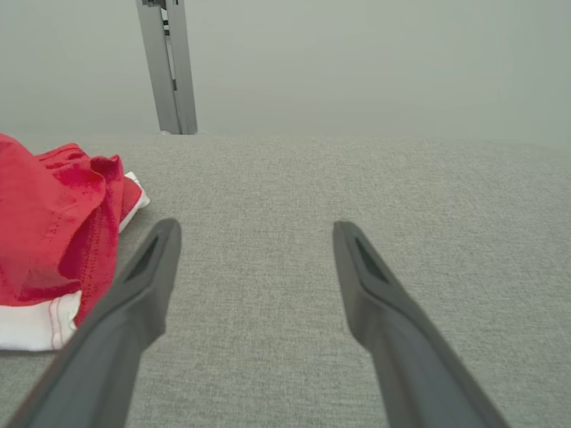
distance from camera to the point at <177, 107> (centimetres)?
About 70.5 cm
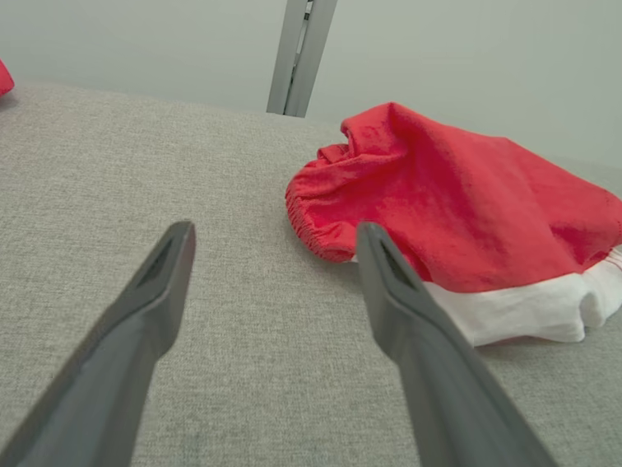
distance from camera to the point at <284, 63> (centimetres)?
About 66.7 cm
